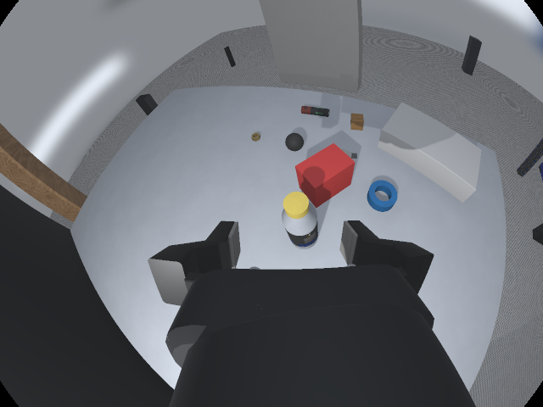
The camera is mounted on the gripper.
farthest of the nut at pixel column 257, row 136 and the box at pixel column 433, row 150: the nut
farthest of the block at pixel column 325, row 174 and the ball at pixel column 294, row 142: the ball
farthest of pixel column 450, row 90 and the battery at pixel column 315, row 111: pixel column 450, row 90
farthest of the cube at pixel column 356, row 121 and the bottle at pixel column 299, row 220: the cube
